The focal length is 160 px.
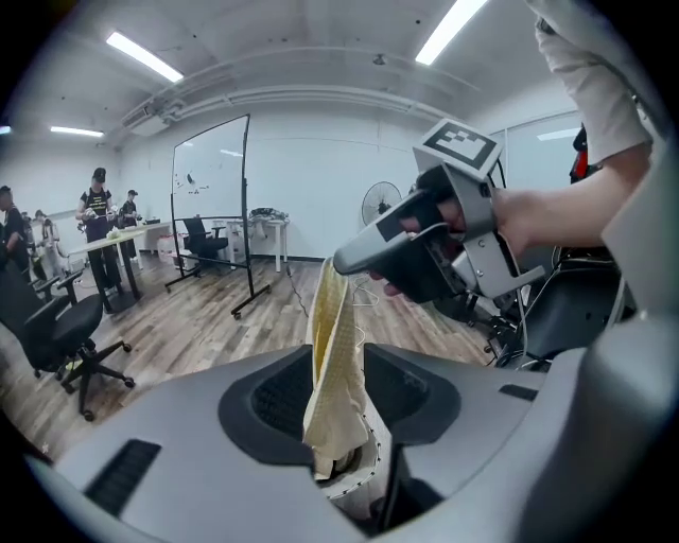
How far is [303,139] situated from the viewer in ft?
7.147

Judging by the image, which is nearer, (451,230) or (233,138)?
(451,230)

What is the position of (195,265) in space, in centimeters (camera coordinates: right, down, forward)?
(-229.0, -4.6, 209.3)

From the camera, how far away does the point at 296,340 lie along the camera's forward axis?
1.087 metres

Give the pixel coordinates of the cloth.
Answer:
[333,361]

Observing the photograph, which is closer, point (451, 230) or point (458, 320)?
point (451, 230)

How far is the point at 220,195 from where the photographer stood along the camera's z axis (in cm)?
115.8

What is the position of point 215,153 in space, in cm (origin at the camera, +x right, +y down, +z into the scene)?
(-108.5, -103.2, 103.6)

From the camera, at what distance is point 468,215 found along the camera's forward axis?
0.292 ft

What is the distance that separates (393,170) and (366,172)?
464 millimetres

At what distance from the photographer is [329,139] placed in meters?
2.200

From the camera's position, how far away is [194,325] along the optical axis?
1040mm

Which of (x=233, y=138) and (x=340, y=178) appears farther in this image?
(x=340, y=178)

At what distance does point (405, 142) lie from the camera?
2.227m

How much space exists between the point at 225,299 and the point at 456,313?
248.4cm

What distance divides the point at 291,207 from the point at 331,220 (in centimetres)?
71.1

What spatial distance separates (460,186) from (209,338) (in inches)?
57.88

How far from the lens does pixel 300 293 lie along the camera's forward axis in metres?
1.755
